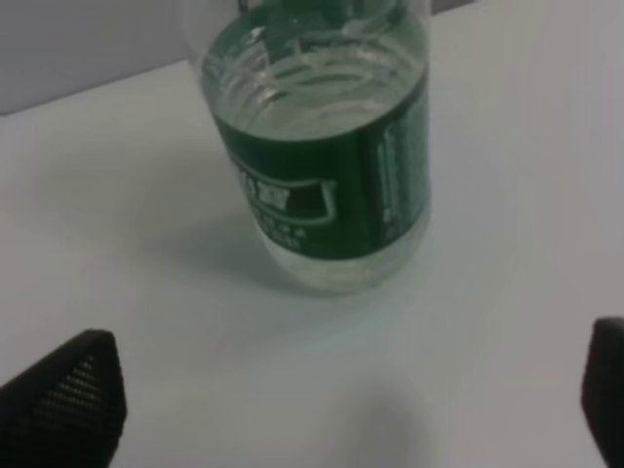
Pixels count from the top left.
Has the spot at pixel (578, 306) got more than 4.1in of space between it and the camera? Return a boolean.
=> true
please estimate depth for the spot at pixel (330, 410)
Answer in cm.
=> ~15.1cm
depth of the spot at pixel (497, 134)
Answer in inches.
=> ~8.1in
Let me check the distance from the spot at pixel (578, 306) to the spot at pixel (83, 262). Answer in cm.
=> ~15.6cm
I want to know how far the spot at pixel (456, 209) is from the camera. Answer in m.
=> ~0.188m
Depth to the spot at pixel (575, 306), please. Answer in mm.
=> ~157mm
